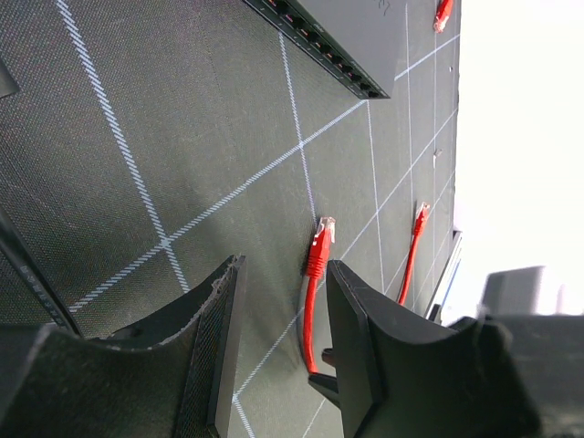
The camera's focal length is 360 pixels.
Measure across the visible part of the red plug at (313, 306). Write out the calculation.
True size ≈ 11.0 cm
Edges: (306, 362), (325, 217)
Size in the image = √((325 − 306)² + (362 − 217)²) = 146 px
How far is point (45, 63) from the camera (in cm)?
10.5
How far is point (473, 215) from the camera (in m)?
0.721
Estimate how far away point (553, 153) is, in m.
0.584
